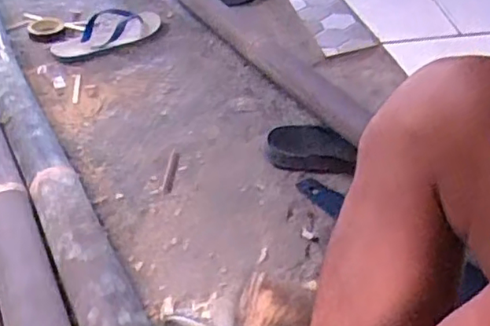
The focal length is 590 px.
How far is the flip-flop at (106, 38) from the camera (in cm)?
137.3
